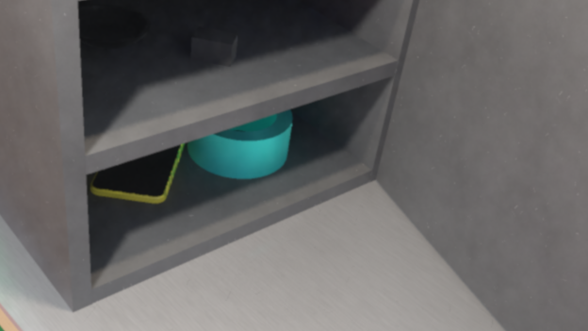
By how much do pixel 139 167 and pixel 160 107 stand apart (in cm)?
16.0

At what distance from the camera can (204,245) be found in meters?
0.68

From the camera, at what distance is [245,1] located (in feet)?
2.62

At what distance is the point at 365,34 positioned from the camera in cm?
75.5

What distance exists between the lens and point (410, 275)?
702mm

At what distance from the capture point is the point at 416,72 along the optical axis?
2.358ft

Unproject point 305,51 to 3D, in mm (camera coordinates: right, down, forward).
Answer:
(12, -113, 719)

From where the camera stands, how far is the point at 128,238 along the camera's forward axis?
2.196 feet

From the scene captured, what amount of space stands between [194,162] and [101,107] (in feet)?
0.66

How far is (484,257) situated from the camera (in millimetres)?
667

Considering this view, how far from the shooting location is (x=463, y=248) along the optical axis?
69.5 centimetres

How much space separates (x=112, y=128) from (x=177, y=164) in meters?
0.21

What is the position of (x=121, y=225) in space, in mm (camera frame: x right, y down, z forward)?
(-162, 57, 682)

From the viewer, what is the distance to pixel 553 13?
1.801 ft

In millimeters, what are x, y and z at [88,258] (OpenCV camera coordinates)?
(-167, 76, 590)
